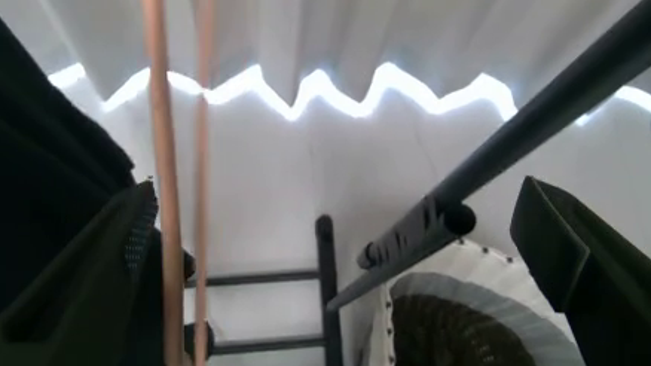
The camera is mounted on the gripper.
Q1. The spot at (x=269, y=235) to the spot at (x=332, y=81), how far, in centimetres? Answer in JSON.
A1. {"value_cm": 40.7}

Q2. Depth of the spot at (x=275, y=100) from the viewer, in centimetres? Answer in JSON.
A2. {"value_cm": 115.6}

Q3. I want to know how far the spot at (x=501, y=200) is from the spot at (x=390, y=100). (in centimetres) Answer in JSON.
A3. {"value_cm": 36.2}

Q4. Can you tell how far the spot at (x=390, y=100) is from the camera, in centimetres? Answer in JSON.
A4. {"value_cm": 120.4}

